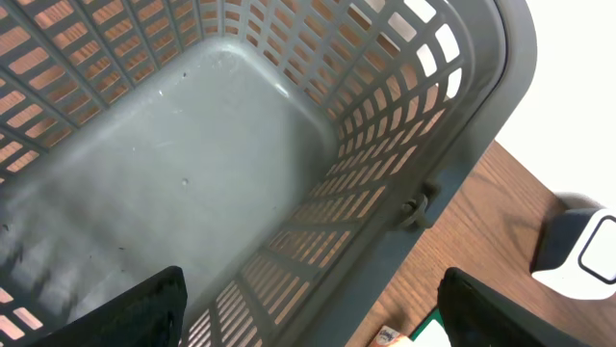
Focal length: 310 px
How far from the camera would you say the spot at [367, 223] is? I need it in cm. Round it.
about 14 centimetres

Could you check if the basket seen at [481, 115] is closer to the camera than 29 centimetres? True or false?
true

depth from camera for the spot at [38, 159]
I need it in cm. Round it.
about 31 centimetres

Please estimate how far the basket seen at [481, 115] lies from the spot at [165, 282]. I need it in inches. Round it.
about 6 inches

